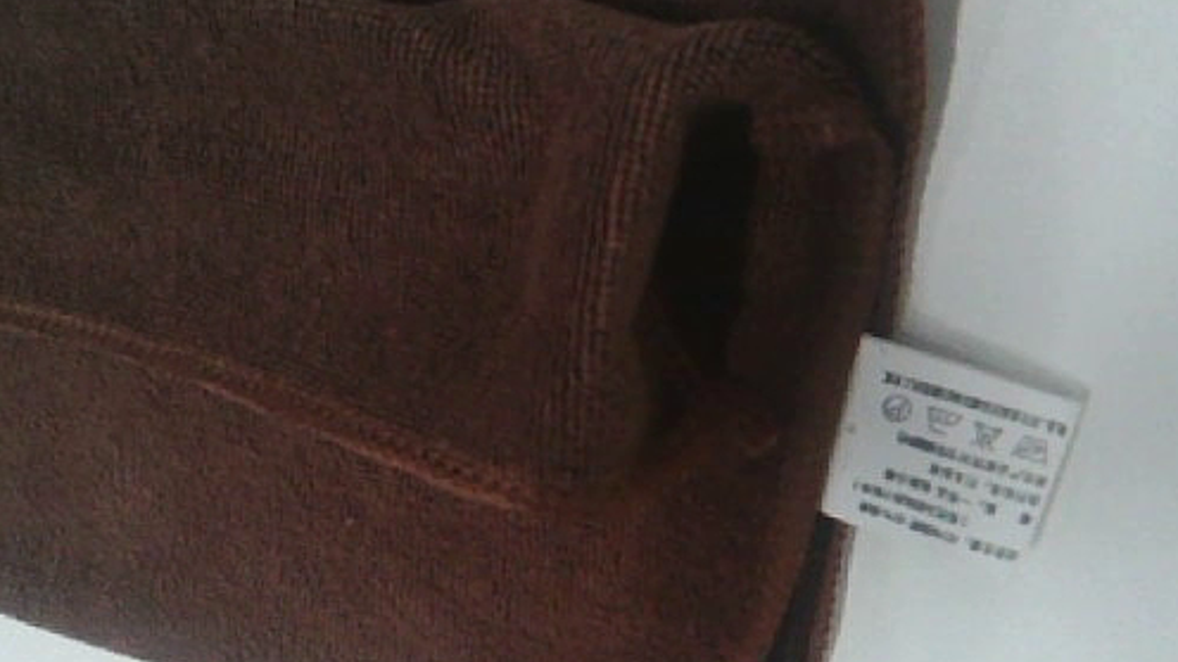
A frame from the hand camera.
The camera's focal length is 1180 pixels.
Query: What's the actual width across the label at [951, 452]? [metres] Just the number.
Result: 0.029
